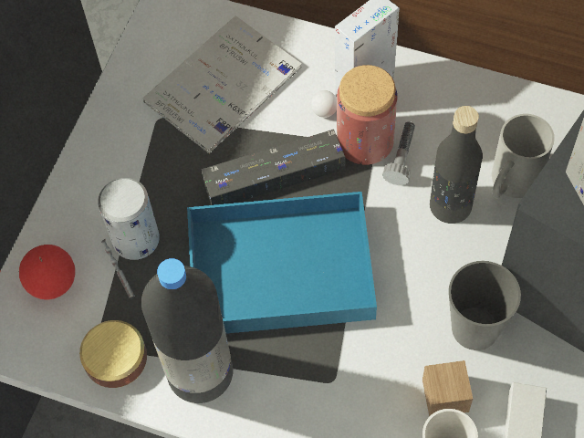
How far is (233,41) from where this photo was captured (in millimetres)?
1816

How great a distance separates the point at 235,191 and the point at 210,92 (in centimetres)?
18.8

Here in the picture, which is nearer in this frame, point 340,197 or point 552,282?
point 552,282

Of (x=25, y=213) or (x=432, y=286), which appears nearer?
(x=432, y=286)

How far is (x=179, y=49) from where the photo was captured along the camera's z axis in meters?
1.83

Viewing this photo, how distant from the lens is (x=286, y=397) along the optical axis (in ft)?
5.12

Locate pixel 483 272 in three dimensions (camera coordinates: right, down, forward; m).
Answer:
(0.245, 0.069, 1.534)

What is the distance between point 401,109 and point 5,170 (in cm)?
65.7

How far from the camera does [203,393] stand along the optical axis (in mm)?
1531

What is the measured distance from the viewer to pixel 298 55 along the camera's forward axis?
181.5 centimetres

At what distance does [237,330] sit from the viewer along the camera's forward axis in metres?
1.60

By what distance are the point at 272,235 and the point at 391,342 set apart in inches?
8.92

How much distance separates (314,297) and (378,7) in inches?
15.88

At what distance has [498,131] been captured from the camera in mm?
1740

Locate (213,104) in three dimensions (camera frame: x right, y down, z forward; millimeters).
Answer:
(-115, -169, 1764)

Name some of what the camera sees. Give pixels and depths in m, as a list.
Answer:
- jar (366,114): 1.602 m
- can (113,353): 1.559 m

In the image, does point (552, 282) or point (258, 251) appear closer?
point (552, 282)

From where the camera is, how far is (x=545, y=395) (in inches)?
59.61
